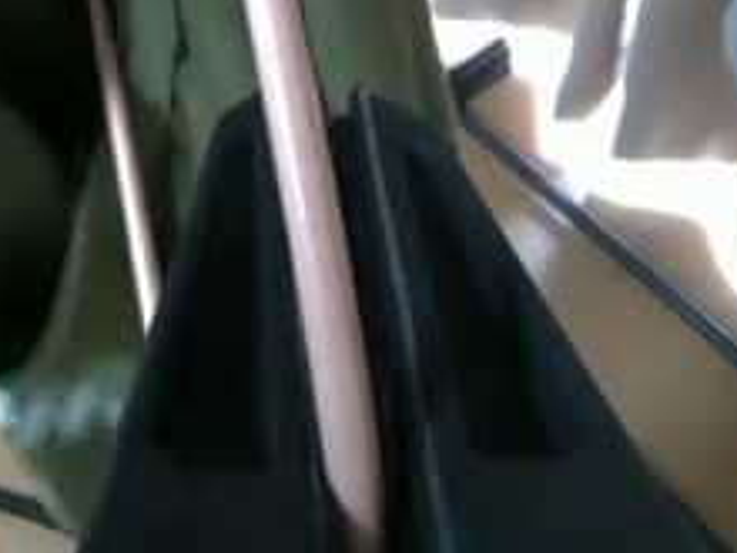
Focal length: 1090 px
Input: In this picture, how far from the camera is the spot at pixel column 731, row 186? Answer in mm.
Output: around 1174 mm
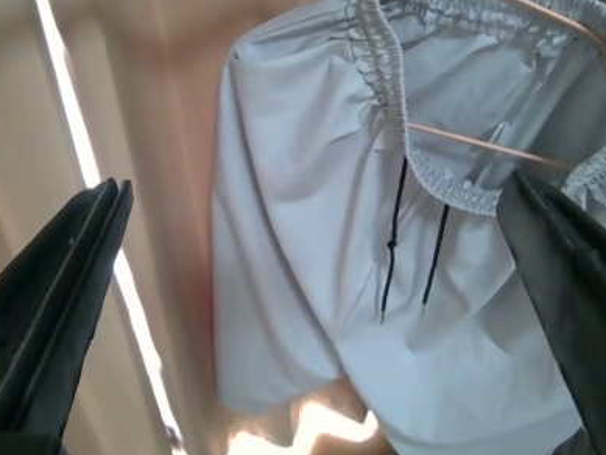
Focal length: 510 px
Input: In this picture, how far from the camera is the spot at pixel column 271, row 217? Answer in mm.
Output: around 564 mm
